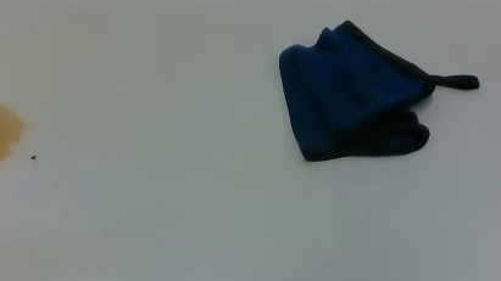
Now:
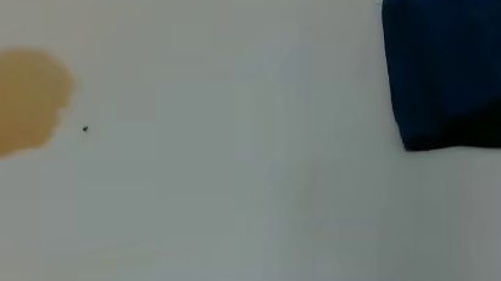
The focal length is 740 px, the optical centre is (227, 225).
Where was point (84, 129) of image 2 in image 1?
[33, 157]
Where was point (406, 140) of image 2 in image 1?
[305, 153]
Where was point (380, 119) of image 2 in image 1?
[283, 139]
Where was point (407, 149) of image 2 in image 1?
[307, 160]
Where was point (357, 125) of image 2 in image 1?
[265, 145]
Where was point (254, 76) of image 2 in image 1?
[178, 113]
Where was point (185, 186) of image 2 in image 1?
[121, 195]
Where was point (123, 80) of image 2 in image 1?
[68, 121]
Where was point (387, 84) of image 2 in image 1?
[287, 115]
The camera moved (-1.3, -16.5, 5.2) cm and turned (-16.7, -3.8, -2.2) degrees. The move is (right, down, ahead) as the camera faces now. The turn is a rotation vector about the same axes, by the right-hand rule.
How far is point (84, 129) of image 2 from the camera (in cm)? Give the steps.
Match in image 1: (33, 157)
Lens distortion: small
Corrected for the turn = (33, 157) rotated by (16.7, 3.8, 2.2) degrees = (80, -77)
Disparity in y = -77 - 129 = -206 px
Pixels from centre = -77 - 225 = -302 px
Depth = (focal length * move down - pixels from centre * move ahead) / disparity = (740 * (-16.5) - (-302) * 5.2) / (-206) = (-12210 - (-1570.4)) / (-206) = -10639.6 / (-206) = 51.6 cm
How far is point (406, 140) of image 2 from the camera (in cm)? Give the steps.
Match in image 1: (305, 153)
Lens distortion: small
Corrected for the turn = (305, 153) rotated by (16.7, 3.8, 2.2) degrees = (371, -75)
Disparity in y = -75 - 140 = -215 px
Pixels from centre = -75 - 225 = -300 px
Depth = (focal length * move down - pixels from centre * move ahead) / disparity = (740 * (-16.5) - (-300) * 5.2) / (-215) = (-12210 - (-1560)) / (-215) = -10650 / (-215) = 49.5 cm
